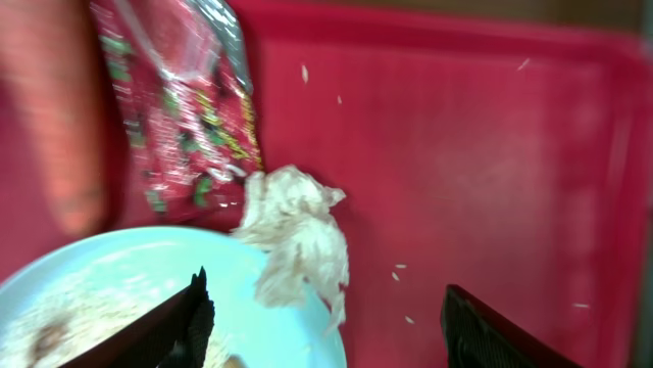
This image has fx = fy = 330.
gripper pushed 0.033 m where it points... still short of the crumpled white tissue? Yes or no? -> Yes.
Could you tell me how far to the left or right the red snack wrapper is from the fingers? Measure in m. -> Should be 0.071 m left.
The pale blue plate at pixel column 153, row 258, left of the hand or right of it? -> Should be left.
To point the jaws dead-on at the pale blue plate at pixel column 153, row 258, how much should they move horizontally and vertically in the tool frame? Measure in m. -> The gripper should go 0.087 m left and 0.035 m down.
